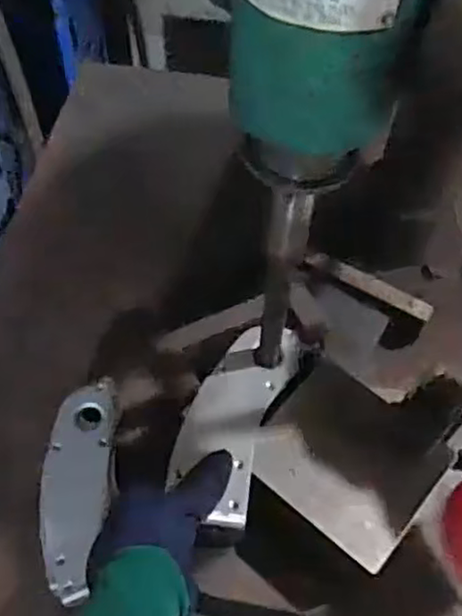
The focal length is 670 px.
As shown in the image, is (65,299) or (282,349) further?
(65,299)

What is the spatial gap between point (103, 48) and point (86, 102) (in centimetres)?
43.7

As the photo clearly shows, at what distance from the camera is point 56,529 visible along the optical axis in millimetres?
563

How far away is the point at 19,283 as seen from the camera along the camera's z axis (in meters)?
0.71

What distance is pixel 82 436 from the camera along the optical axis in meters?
0.60

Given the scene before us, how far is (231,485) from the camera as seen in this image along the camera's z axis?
19.39 inches

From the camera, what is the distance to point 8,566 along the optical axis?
592 mm

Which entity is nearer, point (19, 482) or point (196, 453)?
point (196, 453)

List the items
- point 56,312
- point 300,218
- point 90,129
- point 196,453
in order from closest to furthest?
point 300,218, point 196,453, point 56,312, point 90,129

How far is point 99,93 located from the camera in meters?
0.85

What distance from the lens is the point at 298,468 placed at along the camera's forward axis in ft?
1.67

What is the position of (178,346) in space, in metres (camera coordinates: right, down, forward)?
(-0.042, 0.031, 0.538)

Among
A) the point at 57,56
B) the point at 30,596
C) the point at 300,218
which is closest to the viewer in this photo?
the point at 300,218

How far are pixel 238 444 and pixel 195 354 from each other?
81 millimetres

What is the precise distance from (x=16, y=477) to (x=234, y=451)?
0.26 m

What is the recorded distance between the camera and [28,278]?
28.31 inches

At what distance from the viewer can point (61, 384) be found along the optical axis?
69.1 cm

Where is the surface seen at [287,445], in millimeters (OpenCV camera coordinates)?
(43, 106, 515)

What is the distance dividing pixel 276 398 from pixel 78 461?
0.626 ft

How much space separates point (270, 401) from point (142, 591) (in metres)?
0.18

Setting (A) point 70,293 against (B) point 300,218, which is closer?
(B) point 300,218

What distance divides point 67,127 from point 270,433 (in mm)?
514

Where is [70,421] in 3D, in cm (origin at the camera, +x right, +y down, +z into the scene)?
(-14.6, 10.3, 60.2)
